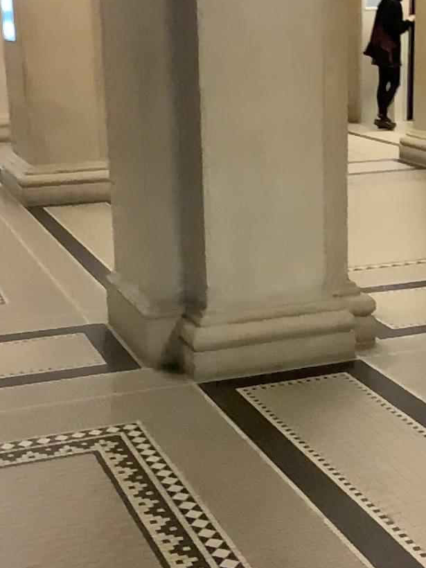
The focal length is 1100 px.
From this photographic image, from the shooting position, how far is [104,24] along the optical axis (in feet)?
14.6

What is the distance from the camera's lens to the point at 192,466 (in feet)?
11.8

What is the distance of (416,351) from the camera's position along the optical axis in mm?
4632

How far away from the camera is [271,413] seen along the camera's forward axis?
13.2ft

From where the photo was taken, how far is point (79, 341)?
485 cm

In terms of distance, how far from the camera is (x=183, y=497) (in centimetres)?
337

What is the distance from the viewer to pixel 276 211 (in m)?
4.43

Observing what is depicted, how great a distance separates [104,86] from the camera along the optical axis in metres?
4.60

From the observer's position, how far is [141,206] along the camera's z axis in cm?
467

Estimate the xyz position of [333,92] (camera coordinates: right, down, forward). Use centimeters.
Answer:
(50, -80, 455)

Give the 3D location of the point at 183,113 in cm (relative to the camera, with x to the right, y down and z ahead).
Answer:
(-12, -66, 426)
